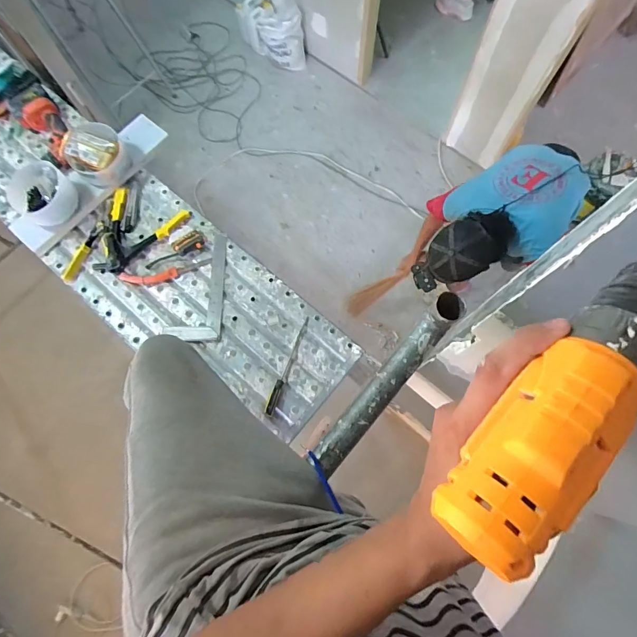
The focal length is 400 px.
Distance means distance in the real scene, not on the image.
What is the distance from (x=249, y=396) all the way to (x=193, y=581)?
593 mm

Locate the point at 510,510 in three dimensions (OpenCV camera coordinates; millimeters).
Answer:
(82, 82, 171)

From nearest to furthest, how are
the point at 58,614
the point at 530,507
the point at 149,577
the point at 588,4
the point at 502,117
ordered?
the point at 530,507, the point at 149,577, the point at 588,4, the point at 58,614, the point at 502,117

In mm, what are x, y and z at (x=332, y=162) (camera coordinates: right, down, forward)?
(92, -1051, 2640)

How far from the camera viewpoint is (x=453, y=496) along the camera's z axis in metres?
0.185

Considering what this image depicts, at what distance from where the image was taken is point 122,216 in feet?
3.510

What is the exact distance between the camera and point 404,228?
2349mm

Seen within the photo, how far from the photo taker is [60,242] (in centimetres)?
104.8

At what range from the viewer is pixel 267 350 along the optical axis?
0.981m

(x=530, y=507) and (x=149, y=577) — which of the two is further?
(x=149, y=577)

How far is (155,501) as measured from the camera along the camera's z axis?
42.4cm

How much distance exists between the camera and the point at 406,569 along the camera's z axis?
24.6cm

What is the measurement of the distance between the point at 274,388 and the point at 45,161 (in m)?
0.830

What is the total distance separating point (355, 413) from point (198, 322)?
609 mm

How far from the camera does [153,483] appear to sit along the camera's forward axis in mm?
439

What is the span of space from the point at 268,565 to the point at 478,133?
256.4 cm

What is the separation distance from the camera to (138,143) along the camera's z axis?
1101 mm

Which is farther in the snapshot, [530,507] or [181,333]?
[181,333]

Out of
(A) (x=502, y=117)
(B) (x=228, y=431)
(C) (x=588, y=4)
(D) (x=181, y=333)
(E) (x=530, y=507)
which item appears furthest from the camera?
(A) (x=502, y=117)

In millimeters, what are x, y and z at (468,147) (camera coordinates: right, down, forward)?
(934, -1065, 2459)

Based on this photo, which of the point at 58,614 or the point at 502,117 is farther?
the point at 502,117

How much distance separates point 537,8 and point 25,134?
2.068m
